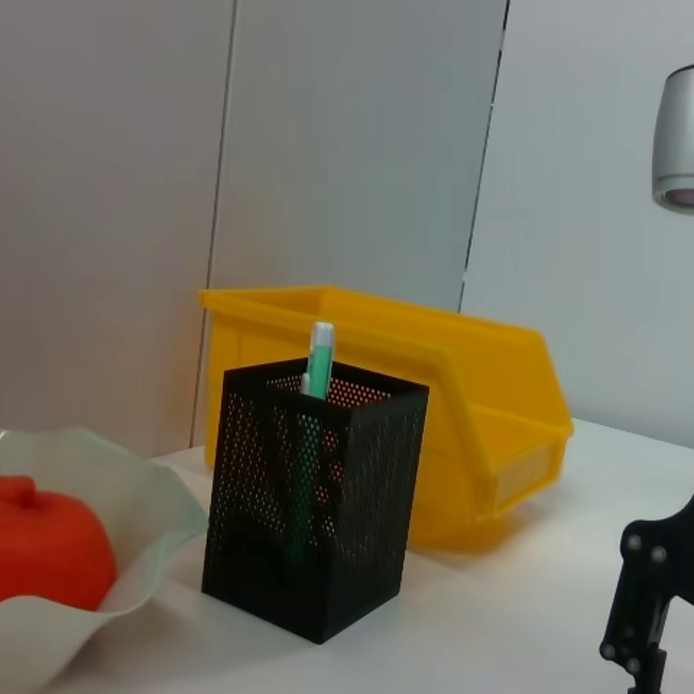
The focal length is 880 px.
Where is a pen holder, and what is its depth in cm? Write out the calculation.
Location: (314, 513)
Opposite edges: (290, 631), (329, 362)
Size in pixels = √((329 - 290)² + (631 - 362)²) = 272 px
Actual size ≈ 13.1 cm
Distance = focal length · actual size / size in pixels = 880 · 13.1 / 272 = 42.4 cm
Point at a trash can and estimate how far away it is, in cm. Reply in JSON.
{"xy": [443, 420], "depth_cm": 48.9}
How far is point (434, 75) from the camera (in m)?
0.813
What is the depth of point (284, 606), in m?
0.401
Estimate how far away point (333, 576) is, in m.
0.389
